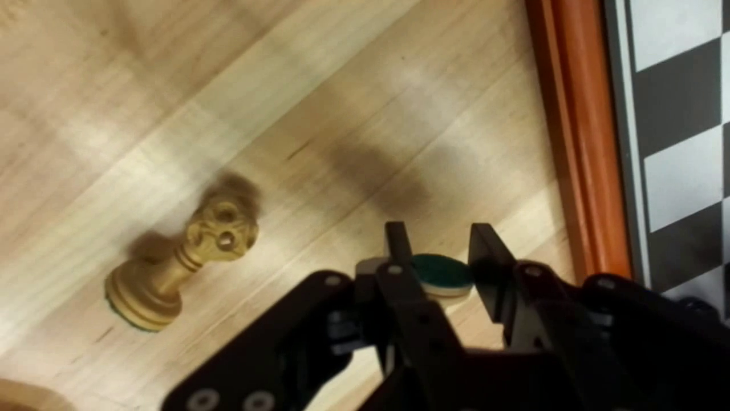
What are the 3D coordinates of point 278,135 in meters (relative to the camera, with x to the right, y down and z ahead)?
(-0.035, -0.029, 0.169)

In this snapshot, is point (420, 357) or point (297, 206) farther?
point (297, 206)

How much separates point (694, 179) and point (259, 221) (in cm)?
20.1

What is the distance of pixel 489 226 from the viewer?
16.2 centimetres

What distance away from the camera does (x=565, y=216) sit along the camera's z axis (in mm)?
205

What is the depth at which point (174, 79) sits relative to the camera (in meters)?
0.155

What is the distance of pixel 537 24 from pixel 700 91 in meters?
0.079

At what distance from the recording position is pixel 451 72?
0.570 feet

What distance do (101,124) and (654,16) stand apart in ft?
0.708

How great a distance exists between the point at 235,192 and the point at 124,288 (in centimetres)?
5.4

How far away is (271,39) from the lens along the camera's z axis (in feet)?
0.515

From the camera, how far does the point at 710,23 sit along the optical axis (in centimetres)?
17.0

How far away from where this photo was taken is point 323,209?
182 millimetres

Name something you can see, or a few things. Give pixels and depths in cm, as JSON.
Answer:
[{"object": "board", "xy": [590, 143], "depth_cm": 17.8}, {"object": "counter", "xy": [342, 103], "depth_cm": 17.0}]

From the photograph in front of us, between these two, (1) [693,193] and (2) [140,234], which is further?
(1) [693,193]

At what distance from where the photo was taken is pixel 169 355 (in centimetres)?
19.2

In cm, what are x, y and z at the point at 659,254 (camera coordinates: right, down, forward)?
(14.4, 2.4, 20.5)
